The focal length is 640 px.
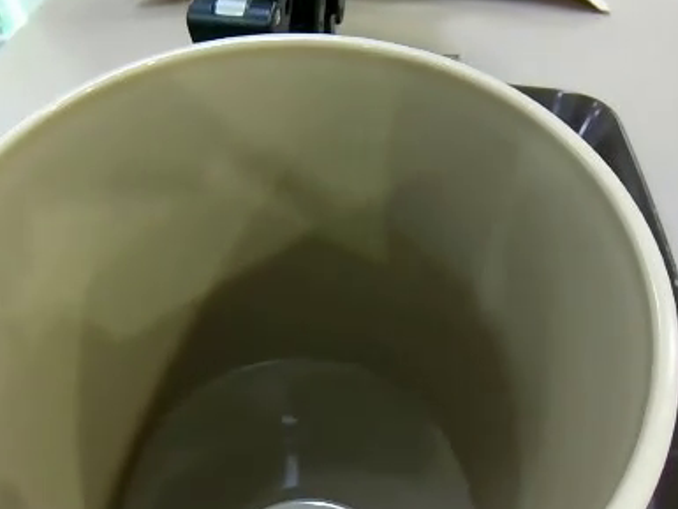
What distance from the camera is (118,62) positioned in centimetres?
42.2

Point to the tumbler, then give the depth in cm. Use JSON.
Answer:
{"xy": [282, 414], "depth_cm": 16.1}

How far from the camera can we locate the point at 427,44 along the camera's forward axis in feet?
1.374

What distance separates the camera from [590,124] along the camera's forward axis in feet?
1.051

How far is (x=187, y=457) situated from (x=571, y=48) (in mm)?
391

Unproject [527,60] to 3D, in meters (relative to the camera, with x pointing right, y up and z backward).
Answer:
(0.127, 0.131, -0.404)

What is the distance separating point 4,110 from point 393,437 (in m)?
0.372

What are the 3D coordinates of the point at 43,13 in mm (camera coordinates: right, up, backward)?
(-260, 225, -507)

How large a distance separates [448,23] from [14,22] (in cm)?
61.8

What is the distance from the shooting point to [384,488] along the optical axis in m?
0.156

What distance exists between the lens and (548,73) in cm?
39.5

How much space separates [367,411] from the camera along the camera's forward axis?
162 millimetres

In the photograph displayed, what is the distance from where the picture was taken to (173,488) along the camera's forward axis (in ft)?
0.482

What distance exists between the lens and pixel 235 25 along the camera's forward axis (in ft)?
0.610
